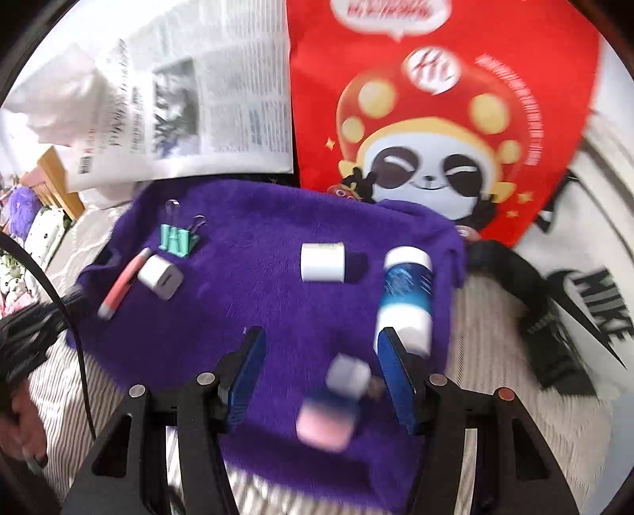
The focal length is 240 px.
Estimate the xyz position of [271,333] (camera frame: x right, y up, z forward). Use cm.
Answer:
(-3.6, -4.7, 16.9)

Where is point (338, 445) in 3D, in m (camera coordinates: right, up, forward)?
(0.009, -0.101, 0.113)

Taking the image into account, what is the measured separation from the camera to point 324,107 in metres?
0.154

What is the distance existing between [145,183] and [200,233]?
0.170 meters

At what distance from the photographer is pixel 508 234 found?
0.589 feet

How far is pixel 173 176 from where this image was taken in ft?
0.682

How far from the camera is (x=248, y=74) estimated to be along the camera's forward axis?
144 millimetres

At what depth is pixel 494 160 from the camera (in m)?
0.133

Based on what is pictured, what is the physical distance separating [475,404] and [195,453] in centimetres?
8.8

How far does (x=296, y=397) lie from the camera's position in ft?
0.470

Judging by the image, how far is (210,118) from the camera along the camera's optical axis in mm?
179

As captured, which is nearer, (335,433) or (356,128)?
(335,433)

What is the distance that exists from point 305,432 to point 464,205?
205mm

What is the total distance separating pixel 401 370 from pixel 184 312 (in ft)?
0.566

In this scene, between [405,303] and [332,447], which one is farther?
[405,303]

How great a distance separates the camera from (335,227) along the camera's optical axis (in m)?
0.208

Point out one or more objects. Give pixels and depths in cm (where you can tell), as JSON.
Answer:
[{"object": "white bag", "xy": [594, 301]}, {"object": "blurred pink-and-white stick", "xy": [337, 408], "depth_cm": 12.2}]
